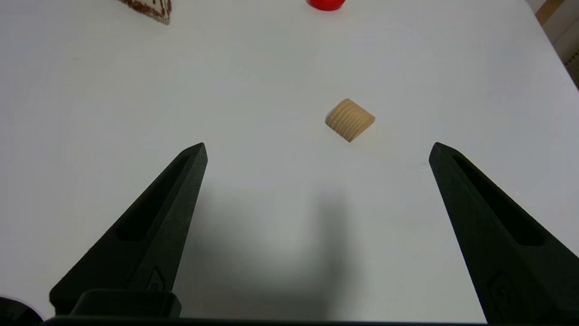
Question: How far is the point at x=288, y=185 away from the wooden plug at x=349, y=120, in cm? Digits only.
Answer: 8.2

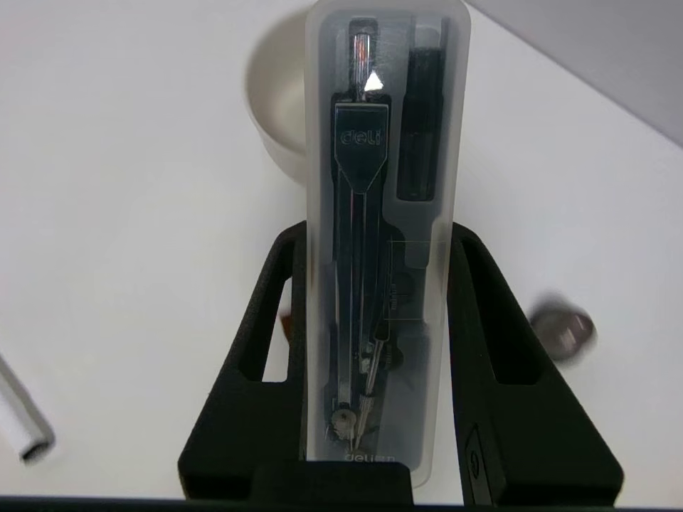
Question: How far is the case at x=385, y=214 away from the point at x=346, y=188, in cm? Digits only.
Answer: 1.3

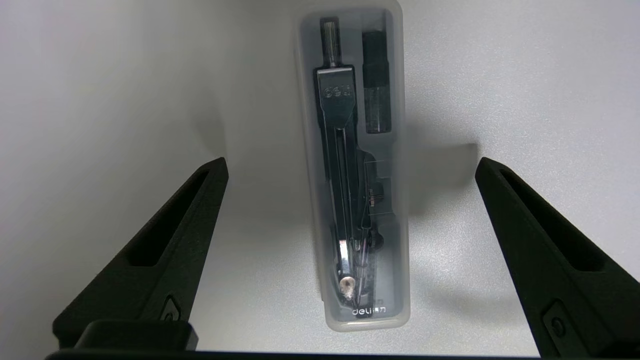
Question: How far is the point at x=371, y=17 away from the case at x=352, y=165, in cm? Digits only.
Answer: 5.6

